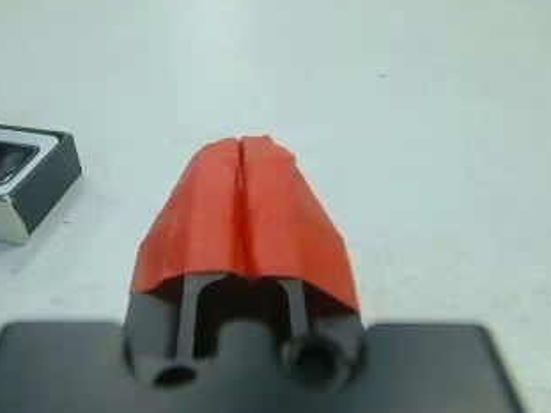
Work out which of point (408, 32) and point (93, 263) is closer to the camera.
Answer: point (93, 263)
Work out which of point (482, 174) and point (69, 303) is closer to the camera.
Answer: point (69, 303)
Work out which of point (381, 61) and point (509, 128) is closer to the camera.
Answer: point (509, 128)
Give me the range from the camera to point (186, 4).
Answer: ~419 millimetres
